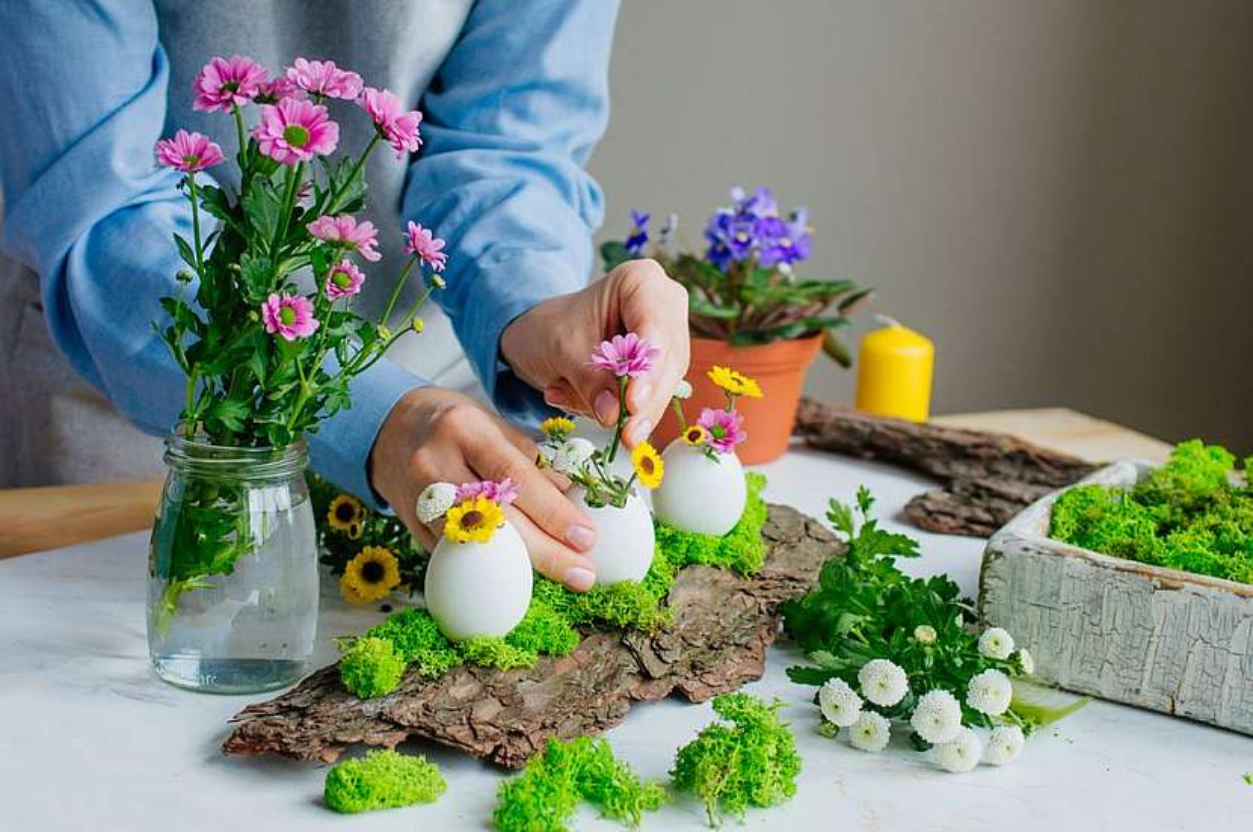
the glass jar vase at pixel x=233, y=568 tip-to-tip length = 11 cm
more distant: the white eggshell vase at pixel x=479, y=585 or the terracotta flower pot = The terracotta flower pot
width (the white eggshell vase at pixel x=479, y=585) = 5 cm
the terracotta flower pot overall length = 12 cm
